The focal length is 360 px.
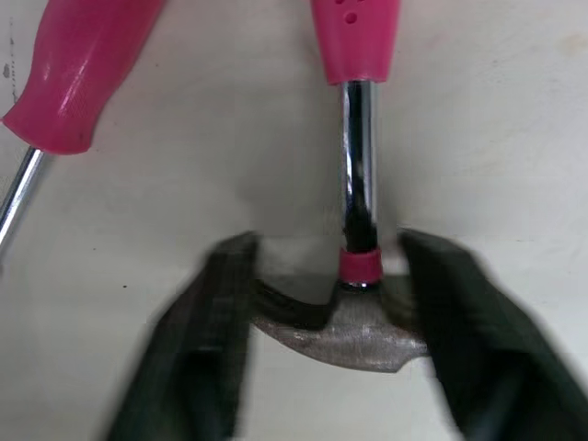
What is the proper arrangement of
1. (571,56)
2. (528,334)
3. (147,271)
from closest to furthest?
(528,334), (571,56), (147,271)

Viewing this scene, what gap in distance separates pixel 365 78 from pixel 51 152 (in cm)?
9.0

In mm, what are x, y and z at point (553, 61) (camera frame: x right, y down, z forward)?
(68, -42, 94)

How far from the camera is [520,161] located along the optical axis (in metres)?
0.10

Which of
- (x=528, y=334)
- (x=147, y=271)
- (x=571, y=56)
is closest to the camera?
(x=528, y=334)

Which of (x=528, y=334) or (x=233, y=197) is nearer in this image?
(x=528, y=334)

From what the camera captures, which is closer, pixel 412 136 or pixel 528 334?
pixel 528 334

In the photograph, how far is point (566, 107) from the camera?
0.10m

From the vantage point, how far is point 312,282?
111mm

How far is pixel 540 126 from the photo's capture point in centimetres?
9.7

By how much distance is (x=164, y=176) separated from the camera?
0.11 metres

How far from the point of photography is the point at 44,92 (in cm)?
9.6

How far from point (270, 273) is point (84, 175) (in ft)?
0.22

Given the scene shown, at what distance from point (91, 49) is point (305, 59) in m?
0.06

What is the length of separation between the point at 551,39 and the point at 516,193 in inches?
1.59

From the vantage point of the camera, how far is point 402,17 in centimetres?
9.4

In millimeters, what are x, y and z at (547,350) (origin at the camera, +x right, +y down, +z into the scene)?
(46, 23, 64)

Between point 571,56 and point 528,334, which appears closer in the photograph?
point 528,334

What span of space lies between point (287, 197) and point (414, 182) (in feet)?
0.12

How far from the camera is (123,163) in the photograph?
0.11 meters

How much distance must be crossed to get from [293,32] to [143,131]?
5.4cm

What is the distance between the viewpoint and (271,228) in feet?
0.36

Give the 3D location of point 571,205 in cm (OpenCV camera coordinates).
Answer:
(7.8, -0.4, 10.1)
